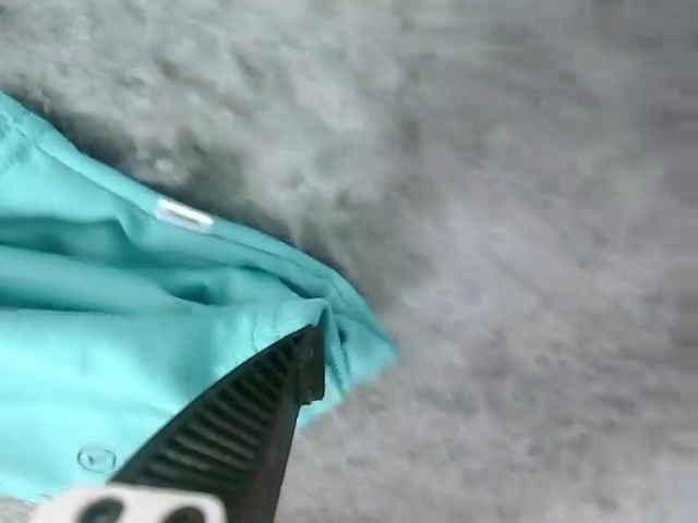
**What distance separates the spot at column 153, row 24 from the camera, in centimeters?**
12.0 centimeters

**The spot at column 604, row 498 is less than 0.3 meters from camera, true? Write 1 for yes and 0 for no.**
1

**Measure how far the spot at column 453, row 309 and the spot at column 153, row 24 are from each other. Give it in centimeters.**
11.7 centimeters

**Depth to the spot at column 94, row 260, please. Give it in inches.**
5.4 inches

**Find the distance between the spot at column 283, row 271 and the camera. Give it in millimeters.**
142 millimeters

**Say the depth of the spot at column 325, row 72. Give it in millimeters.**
125 millimeters

